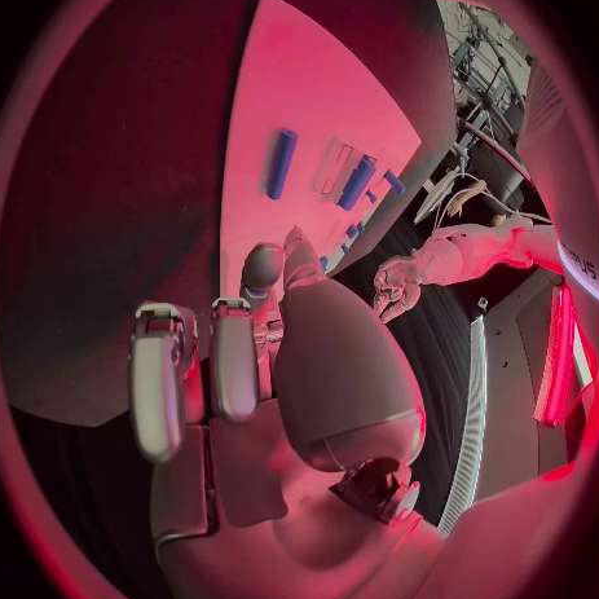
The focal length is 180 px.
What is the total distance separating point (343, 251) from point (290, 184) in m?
0.33

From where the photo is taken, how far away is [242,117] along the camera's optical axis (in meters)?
0.09

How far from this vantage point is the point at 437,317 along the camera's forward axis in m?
1.49

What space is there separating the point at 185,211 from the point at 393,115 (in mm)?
260

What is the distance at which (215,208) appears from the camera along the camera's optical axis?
0.419 ft

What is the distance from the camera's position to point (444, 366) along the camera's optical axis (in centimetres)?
129.9

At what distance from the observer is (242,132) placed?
0.09 metres

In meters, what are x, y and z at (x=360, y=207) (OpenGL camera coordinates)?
(0.117, 0.141, -0.306)

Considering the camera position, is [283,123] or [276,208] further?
[276,208]

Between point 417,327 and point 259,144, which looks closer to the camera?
point 259,144

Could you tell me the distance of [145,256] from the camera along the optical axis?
4.24 inches

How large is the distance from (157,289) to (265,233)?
0.13 m

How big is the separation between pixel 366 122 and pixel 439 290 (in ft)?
7.45

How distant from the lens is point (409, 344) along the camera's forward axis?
1.13 meters

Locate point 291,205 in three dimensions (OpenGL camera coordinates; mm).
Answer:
(-9, 87, -188)

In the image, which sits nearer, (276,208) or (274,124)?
(274,124)

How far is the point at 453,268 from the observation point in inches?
12.32

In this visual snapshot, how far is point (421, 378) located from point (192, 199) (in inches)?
59.11

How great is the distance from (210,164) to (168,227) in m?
0.05

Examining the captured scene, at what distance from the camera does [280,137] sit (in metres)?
0.11

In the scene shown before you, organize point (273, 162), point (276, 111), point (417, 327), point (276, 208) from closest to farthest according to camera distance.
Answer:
point (276, 111) < point (273, 162) < point (276, 208) < point (417, 327)

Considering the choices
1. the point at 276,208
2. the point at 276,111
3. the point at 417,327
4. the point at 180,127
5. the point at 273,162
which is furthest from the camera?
the point at 417,327

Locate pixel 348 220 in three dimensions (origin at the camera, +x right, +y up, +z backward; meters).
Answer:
(0.098, 0.125, -0.324)
